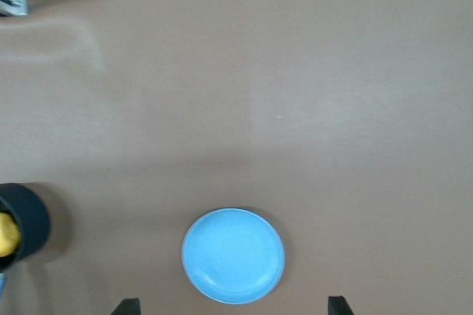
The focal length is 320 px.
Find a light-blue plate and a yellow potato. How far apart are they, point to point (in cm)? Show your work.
Light-blue plate: pixel (232, 248), depth ≈ 63.9 cm
Yellow potato: pixel (4, 230), depth ≈ 62.4 cm
Offset in the image plane ≈ 45.4 cm
Depth offset = 63.9 − 62.4 = 1.5 cm
Distance = √(offset in the image plane² + depth offset²) = √(45.4² + 1.5²) = 45.4 cm
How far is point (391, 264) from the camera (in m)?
0.62
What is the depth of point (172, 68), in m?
0.60
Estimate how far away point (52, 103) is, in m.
0.63
